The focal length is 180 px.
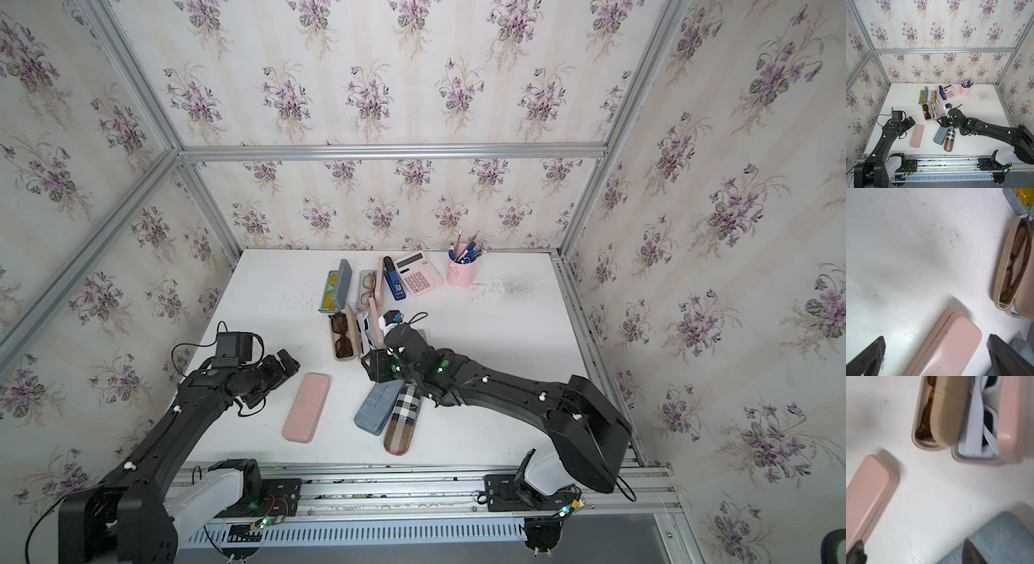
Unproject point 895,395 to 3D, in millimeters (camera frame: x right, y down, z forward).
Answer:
(-83, -129, 317)

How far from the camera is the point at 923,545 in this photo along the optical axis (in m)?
0.247

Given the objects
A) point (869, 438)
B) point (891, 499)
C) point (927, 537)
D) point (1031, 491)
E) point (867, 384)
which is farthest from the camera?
point (867, 384)

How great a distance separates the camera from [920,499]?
10.29 inches

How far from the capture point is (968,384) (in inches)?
9.65

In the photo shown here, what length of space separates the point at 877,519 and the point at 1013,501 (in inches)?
7.46

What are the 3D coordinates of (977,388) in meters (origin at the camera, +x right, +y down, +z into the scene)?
(0.046, -0.097, 0.232)

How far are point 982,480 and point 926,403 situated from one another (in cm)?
13.0

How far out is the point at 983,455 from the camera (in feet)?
0.759

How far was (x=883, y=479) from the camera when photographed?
0.849 ft

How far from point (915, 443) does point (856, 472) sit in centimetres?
11.0

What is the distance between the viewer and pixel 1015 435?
0.156 meters

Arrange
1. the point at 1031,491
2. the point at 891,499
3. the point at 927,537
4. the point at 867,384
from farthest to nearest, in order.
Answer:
the point at 867,384 → the point at 891,499 → the point at 927,537 → the point at 1031,491

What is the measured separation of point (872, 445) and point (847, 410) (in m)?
0.127

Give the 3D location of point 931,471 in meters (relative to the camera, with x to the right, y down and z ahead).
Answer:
(-0.013, 0.001, 0.263)

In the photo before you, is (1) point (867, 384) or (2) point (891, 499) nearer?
(2) point (891, 499)

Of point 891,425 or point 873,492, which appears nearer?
point 873,492

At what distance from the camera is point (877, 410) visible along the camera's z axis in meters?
0.328

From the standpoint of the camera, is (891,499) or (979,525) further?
(891,499)

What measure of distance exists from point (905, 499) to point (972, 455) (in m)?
0.114

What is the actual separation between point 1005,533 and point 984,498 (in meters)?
0.050

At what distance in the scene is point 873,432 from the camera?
12.62 inches

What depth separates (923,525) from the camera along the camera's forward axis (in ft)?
0.828
